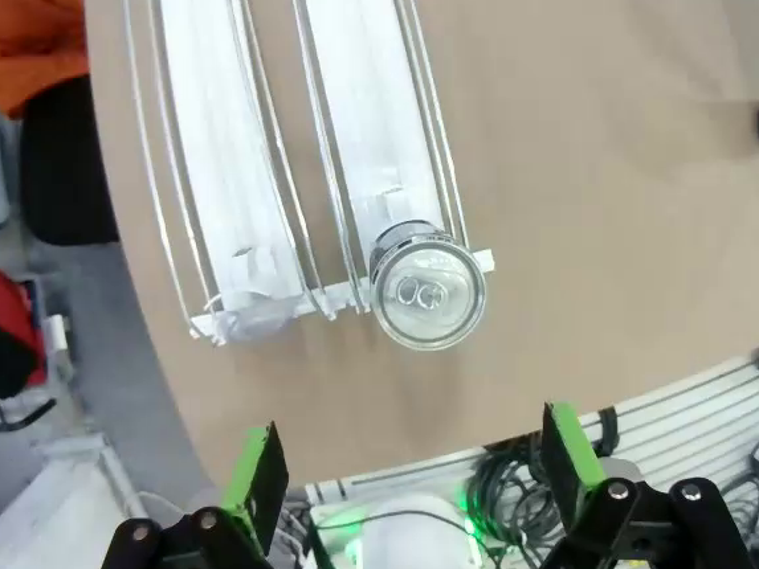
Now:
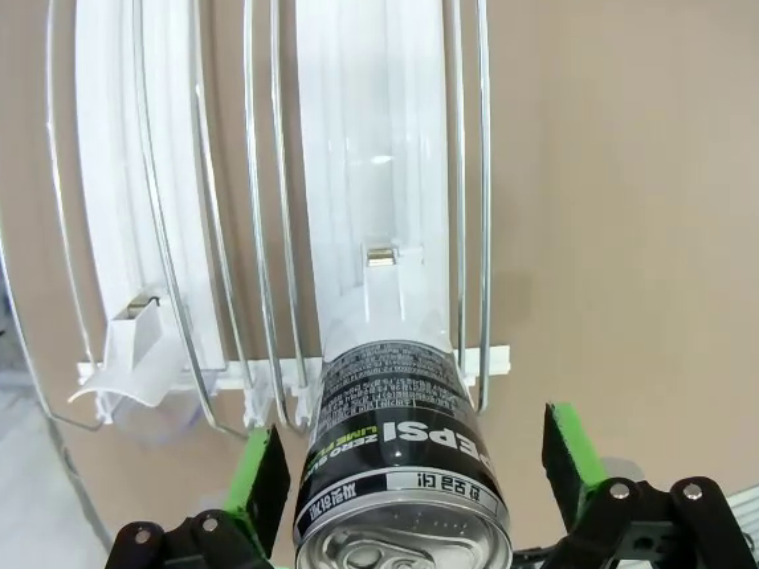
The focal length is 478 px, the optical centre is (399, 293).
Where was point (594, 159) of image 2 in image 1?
[517, 119]
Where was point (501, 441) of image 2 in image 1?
[502, 325]
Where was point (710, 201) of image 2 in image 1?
[609, 131]
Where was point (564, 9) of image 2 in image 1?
[479, 31]
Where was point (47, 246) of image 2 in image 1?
[164, 234]
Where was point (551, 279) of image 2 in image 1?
[508, 200]
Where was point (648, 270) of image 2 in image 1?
[575, 184]
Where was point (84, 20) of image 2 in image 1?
[178, 80]
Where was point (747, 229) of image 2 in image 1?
[645, 145]
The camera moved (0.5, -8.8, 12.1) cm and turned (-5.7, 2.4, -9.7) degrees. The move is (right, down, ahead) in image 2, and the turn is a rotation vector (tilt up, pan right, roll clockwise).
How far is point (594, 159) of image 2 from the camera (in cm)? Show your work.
In image 1: (517, 119)
Lens distortion: too large to triangulate
Estimated depth ≈ 22.1 cm
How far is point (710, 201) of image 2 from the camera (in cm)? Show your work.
In image 1: (609, 131)
Lens distortion: too large to triangulate
Estimated depth ≈ 23.1 cm
